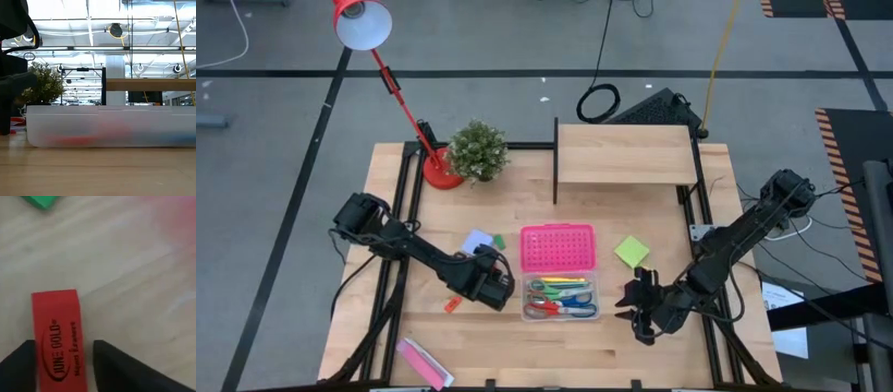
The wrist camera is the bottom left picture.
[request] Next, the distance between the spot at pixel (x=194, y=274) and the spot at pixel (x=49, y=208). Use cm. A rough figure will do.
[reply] It comes to 7 cm.
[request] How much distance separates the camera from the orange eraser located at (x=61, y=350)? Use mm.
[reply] Approximately 97 mm.
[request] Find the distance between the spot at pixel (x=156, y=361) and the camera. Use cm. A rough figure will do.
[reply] Looks like 12 cm.
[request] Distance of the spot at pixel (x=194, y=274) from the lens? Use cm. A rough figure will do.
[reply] I'd estimate 12 cm.
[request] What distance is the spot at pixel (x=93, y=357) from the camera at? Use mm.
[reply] 108 mm.
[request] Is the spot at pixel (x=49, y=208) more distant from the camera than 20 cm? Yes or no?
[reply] No.
